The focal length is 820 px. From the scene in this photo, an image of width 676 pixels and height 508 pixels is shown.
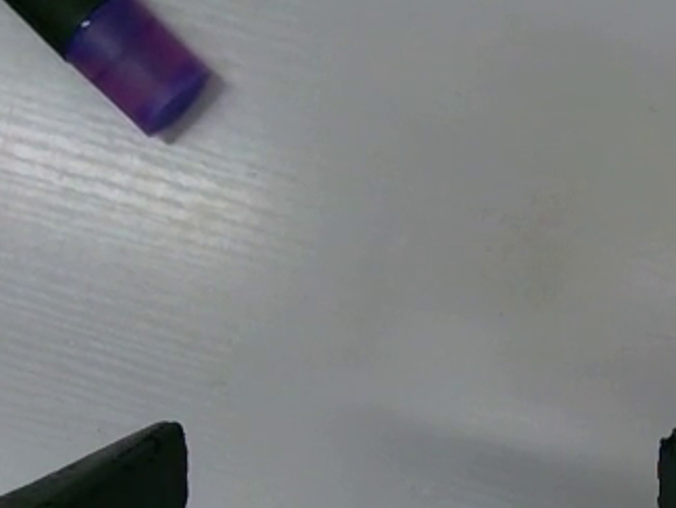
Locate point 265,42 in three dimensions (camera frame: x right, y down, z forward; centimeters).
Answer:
(-2.1, -6.3, 25.7)

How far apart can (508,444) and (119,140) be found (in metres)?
0.150

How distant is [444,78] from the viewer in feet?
0.829

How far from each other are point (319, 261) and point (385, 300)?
0.077 ft

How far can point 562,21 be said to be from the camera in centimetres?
25.0

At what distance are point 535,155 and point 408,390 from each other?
0.082 m

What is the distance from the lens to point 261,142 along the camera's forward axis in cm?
25.7

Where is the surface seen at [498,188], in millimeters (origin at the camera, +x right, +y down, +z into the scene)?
(50, -20, 250)

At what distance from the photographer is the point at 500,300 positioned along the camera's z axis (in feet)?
0.818

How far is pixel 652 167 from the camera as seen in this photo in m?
0.246

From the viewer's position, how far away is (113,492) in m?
0.121

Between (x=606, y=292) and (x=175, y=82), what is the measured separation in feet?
0.465

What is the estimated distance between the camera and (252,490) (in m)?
0.254

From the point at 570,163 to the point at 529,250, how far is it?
0.098ft

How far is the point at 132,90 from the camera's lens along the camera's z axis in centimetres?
24.6

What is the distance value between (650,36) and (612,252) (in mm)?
67

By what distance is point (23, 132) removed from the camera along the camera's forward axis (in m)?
0.263

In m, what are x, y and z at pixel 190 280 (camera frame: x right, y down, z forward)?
(-0.044, 0.009, 0.257)
